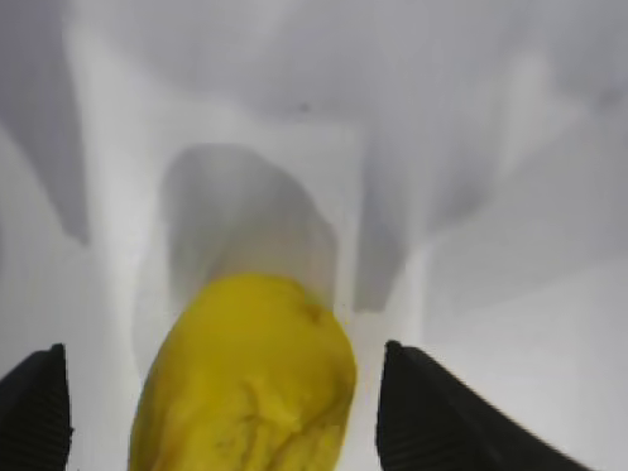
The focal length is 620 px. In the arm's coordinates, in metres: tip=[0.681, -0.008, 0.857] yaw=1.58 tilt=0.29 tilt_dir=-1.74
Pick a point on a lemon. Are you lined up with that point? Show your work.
Lemon: pixel (243, 422)
Going straight down, the gripper lands at: (220, 391)
Gap right in the image ≈ 0.006 m
Gap up in the image ≈ -0.002 m
Image right, in the arm's axes = (cos(yaw), sin(yaw)) = (cos(1.58), sin(1.58)) = (-0.009, 1.000)
Image up, in the arm's axes = (-sin(yaw), cos(yaw)) = (-1.000, -0.009)
Move = gap right × image right + gap up × image up = 0.006 × (-0.009, 1.000) + (-0.002) × (-1.000, -0.009) = (0.002, 0.006) m
New position = tip + move = (0.681, -0.008) + (0.002, 0.006) = (0.683, -0.002) m
Distance to move = √(0.002² + 0.006²) = 0.006 m
Lined up (within 0.02 m)? 0.006 < 0.02, so yes
